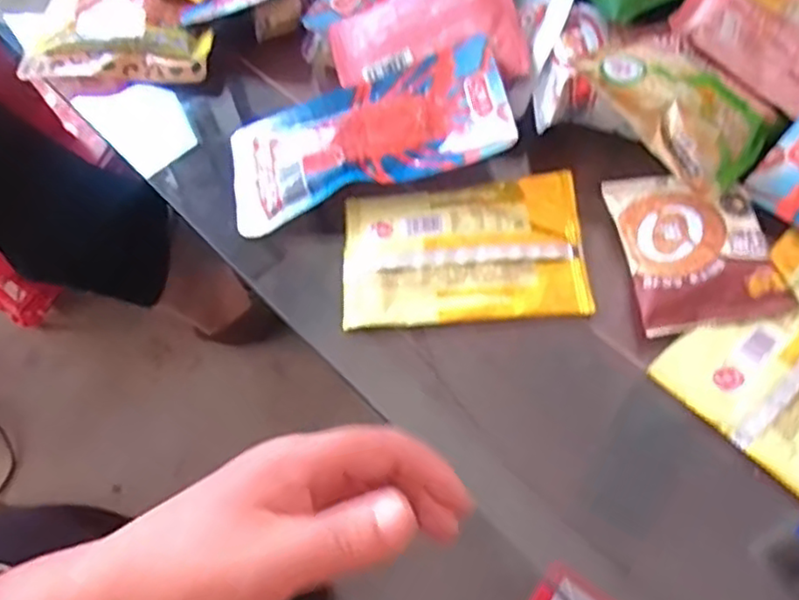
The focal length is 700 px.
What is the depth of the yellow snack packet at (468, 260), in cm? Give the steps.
Opposite edges: (343, 258), (581, 242)
Actual size ≈ 15.5 cm
Size in pixels = √((581 − 343)² + (258 − 242)²) = 239 px
Distance = focal length × actual size ÷ size in pixels = 700 × 15.5 ÷ 239 = 45.4 cm
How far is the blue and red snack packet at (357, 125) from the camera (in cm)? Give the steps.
Opposite edges: (234, 187), (506, 90)
Actual size ≈ 20.2 cm
Size in pixels = √((506 − 234)² + (187 − 90)²) = 289 px
Distance = focal length × actual size ÷ size in pixels = 700 × 20.2 ÷ 289 = 48.9 cm
